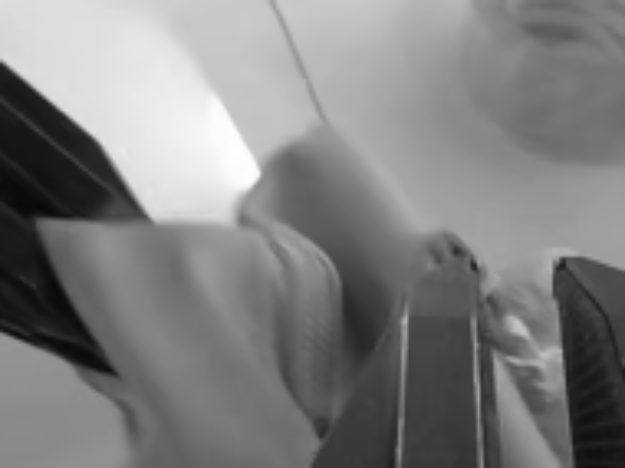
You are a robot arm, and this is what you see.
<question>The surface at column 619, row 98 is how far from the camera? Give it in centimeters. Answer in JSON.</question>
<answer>{"answer_cm": 32.1}</answer>
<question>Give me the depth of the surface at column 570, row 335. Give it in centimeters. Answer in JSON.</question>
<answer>{"answer_cm": 8.5}</answer>
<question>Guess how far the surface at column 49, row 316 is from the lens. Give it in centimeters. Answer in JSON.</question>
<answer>{"answer_cm": 13.5}</answer>
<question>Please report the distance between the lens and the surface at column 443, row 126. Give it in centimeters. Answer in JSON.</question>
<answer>{"answer_cm": 35.4}</answer>
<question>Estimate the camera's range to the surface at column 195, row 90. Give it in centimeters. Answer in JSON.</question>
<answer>{"answer_cm": 35.7}</answer>
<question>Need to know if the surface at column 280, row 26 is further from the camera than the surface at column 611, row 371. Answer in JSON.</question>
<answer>{"answer": true}</answer>
